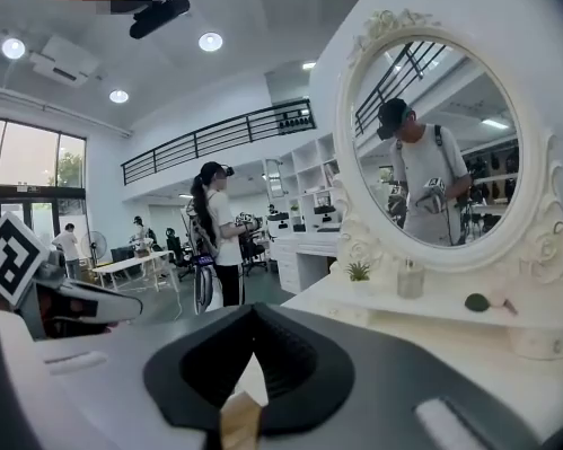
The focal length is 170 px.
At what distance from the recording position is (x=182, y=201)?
5.30 metres

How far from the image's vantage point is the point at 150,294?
7.863 ft

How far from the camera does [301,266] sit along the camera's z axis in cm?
209.4

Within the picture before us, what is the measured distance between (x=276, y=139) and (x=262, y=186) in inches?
64.07

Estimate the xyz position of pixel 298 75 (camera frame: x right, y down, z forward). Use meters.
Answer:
(0.620, -4.049, 3.767)

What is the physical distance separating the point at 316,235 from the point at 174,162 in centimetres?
411.9

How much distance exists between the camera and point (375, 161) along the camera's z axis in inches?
17.97

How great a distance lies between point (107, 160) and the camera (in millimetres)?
3358

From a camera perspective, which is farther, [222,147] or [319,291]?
[222,147]

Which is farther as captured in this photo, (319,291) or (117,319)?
(319,291)

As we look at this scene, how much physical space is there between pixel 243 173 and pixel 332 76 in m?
2.97

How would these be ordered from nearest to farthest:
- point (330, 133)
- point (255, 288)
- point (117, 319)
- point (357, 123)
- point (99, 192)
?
point (117, 319) → point (357, 123) → point (330, 133) → point (255, 288) → point (99, 192)

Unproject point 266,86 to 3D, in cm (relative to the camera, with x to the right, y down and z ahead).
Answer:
(-24.6, -352.7, 360.2)

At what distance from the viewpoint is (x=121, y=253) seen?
3.29m

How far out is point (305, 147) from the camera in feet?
6.86

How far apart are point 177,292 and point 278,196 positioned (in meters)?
2.36

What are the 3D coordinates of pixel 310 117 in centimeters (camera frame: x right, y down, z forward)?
(74.9, -246.2, 359.0)

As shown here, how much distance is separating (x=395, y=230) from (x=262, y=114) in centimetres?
427.0

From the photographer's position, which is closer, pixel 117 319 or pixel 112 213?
pixel 117 319

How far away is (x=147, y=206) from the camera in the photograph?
4.79m

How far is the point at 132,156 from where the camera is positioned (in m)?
3.90

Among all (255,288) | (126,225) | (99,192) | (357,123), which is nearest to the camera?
(357,123)

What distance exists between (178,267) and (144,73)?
4.85 meters
